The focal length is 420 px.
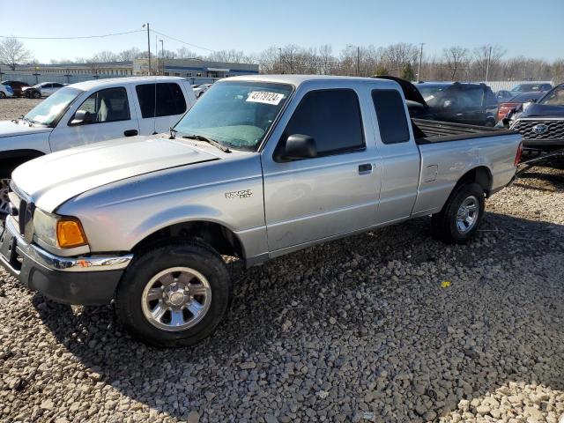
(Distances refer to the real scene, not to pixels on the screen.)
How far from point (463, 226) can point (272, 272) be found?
2499mm

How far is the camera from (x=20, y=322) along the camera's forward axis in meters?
3.42

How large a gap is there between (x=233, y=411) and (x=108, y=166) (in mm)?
1906

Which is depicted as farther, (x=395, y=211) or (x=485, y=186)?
(x=485, y=186)

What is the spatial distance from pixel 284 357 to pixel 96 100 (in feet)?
17.0

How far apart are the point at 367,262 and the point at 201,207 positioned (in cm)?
227

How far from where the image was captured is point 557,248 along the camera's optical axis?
5098mm

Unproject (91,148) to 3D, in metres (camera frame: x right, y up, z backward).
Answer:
(-1.70, 0.56, -3.77)

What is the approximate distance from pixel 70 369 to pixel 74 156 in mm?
1687

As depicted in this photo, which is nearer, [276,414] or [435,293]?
[276,414]

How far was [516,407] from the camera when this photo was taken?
2678mm

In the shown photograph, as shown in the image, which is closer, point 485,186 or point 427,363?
point 427,363

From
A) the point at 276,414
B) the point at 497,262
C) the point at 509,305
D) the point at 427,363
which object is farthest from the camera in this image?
the point at 497,262

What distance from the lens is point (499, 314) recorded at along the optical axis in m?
3.69

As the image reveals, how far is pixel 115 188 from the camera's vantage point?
109 inches

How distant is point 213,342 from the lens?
10.6ft

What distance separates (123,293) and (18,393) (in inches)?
34.5

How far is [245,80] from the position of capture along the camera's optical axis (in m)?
4.05

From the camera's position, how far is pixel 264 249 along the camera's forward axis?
3.49 meters

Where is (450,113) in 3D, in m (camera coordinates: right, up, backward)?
(3.87, 2.25, -9.73)

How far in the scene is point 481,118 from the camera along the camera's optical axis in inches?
404

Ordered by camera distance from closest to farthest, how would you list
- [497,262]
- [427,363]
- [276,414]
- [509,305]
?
[276,414]
[427,363]
[509,305]
[497,262]

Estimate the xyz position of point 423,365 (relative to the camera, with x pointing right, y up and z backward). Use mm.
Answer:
(1009, -1097, -3025)
